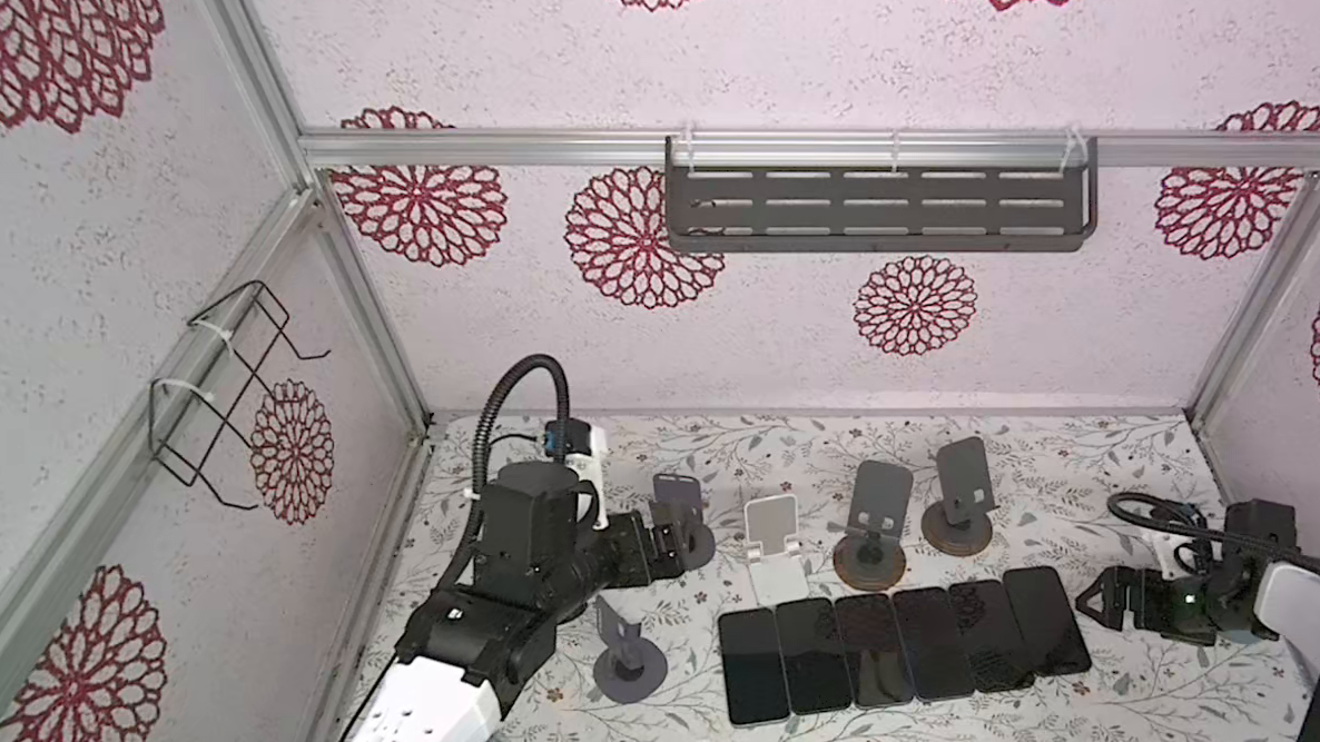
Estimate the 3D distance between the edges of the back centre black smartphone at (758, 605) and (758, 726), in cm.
14.9
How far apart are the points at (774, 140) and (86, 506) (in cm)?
73.8
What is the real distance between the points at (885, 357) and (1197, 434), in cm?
49.1
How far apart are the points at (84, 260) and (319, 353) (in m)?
0.237
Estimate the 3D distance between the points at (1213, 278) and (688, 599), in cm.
82.2
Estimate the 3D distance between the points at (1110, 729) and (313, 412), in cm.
101.2
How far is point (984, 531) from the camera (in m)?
1.099
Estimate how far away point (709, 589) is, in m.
1.046
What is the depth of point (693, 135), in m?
0.936
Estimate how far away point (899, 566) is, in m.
1.065
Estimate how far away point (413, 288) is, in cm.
110.6
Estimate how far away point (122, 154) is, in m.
0.713
